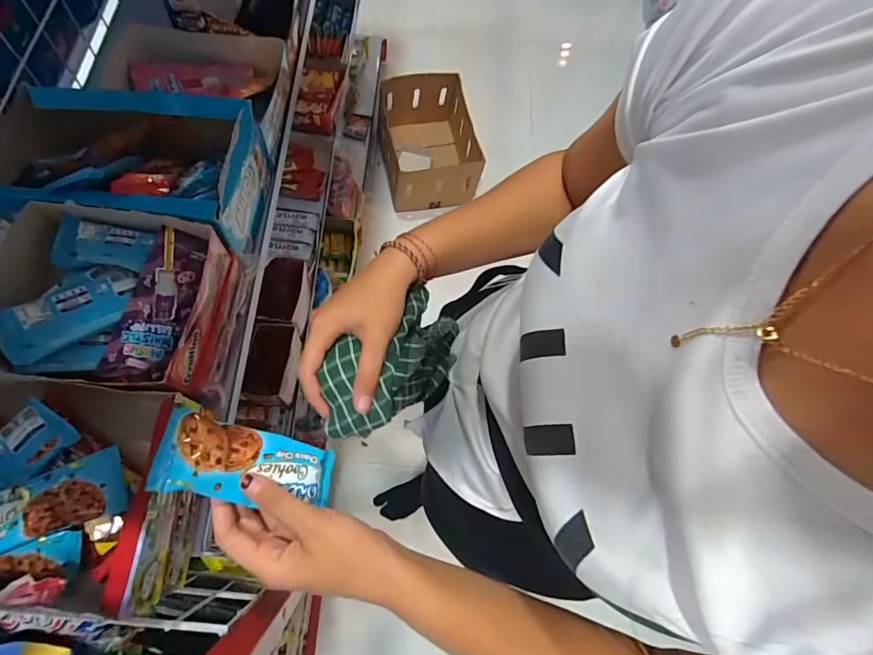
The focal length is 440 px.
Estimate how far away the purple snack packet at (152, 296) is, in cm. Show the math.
Edges: (185, 232), (125, 383)
Real span ≈ 14.5 cm
Apparent span = √((185 - 125)² + (383 - 232)²) = 162 px
Distance = focal length × real span / apparent span = 440 × 14.5 / 162 = 39.4 cm
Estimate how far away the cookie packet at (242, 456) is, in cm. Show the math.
Edges: (157, 447), (332, 474)
Real span ≈ 12.0 cm
Apparent span = √((332 - 157)² + (474 - 447)²) = 177 px
Distance = focal length × real span / apparent span = 440 × 12.0 / 177 = 29.8 cm
